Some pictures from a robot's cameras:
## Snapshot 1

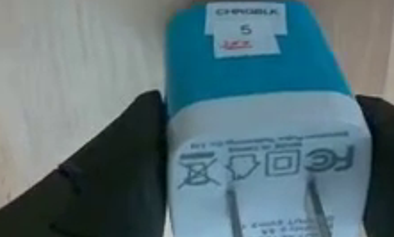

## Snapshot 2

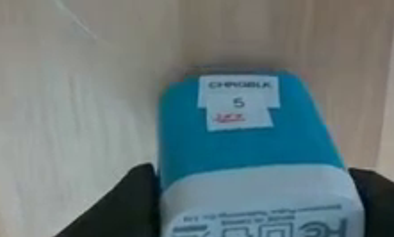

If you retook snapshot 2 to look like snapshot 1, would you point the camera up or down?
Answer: down
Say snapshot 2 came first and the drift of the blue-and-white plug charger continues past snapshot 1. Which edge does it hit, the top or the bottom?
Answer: the top
